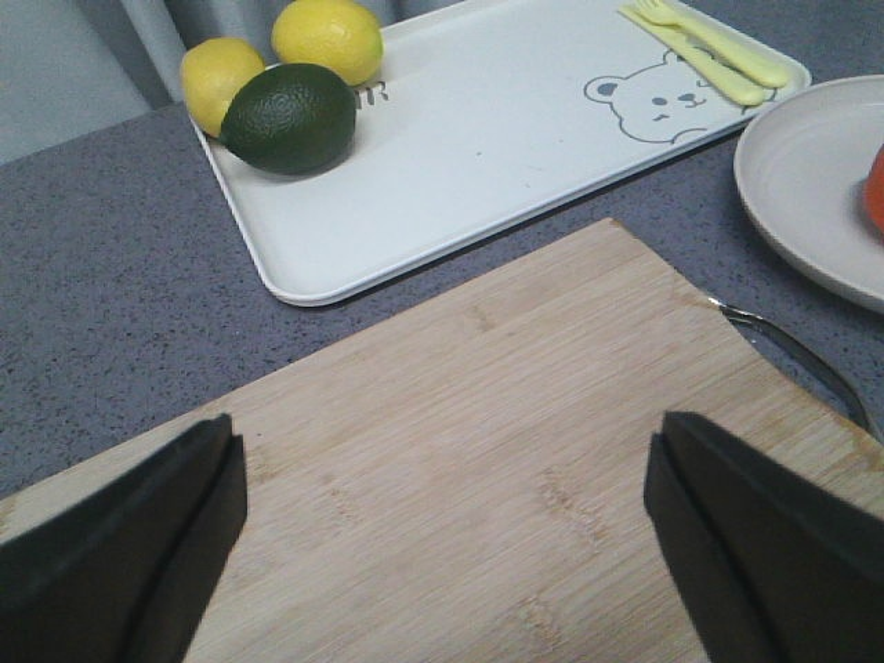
Q1. the tray at <484, 123> less than 17 centimetres from the end effector fingertips
(yes/no)
A1. No.

Q2. If the end effector should aim straight at the plate at <817, 180>, what in-plane move is needed, in cm?
A2. 21.6 centimetres right and 0.1 centimetres up.

Q3. Along the tool's pointing axis, how far past the tip is the plate at <817, 180>, in cm?
A3. 28.9 centimetres.

Q4. Identify whether the cutting board at <499, 456> is left or right of the gripper in the image.
A4. Right.

Q5. I need the approach-axis distance from the fingertips to the cutting board at <499, 456>. (in cm)
A5. 14.3 centimetres.

